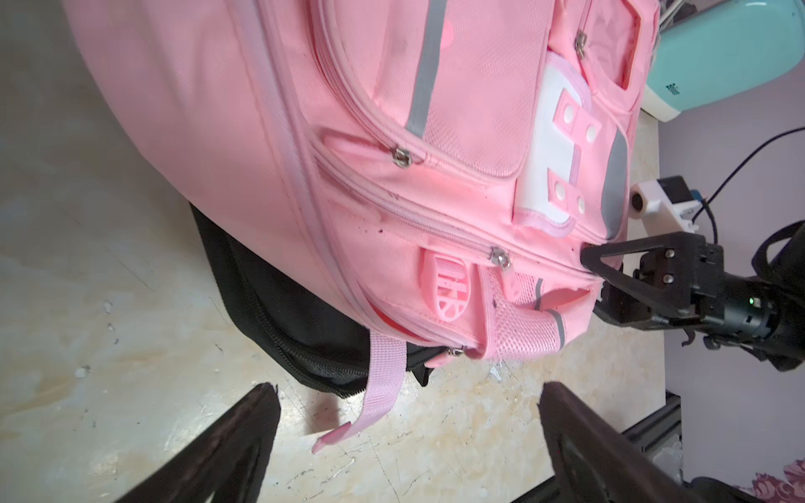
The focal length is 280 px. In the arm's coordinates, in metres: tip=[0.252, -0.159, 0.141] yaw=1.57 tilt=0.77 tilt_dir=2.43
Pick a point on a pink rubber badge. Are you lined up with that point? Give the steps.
Pink rubber badge: pixel (448, 290)
Spot straight below the gripper: (309, 332)
Gap right in the picture: about 0.051 m
Gap up in the picture: about 0.032 m
Picture right, in the arm's axes = (cos(yaw), sin(yaw)) = (cos(1.57), sin(1.57)) = (0.001, 1.000)
Picture up, in the arm's axes = (-sin(yaw), cos(yaw)) = (-1.000, 0.001)
Move = gap right * picture right + gap up * picture up = 0.051 * (0.001, 1.000) + 0.032 * (-1.000, 0.001) = (-0.032, 0.051) m
Target = tip + move = (0.252, -0.159) + (-0.032, 0.051) = (0.220, -0.108) m
Distance to move = sqrt((-0.032)^2 + 0.051^2) = 0.060 m
Lined up (within 0.02 m)? 0.060 >= 0.02, so no
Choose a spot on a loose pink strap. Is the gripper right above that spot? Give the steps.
Loose pink strap: pixel (383, 379)
Spot straight below the gripper: (309, 332)
Gap right in the picture: about 0.023 m
Gap up in the picture: about -0.014 m
Picture right, in the arm's axes = (cos(yaw), sin(yaw)) = (cos(1.57), sin(1.57)) = (0.001, 1.000)
Picture up, in the arm's axes = (-sin(yaw), cos(yaw)) = (-1.000, 0.001)
Move = gap right * picture right + gap up * picture up = 0.023 * (0.001, 1.000) + (-0.014) * (-1.000, 0.001) = (0.014, 0.023) m
Target = tip + move = (0.252, -0.159) + (0.014, 0.023) = (0.266, -0.136) m
Distance to move = sqrt(0.014^2 + 0.023^2) = 0.027 m
Lined up (within 0.02 m)? 0.027 >= 0.02, so no
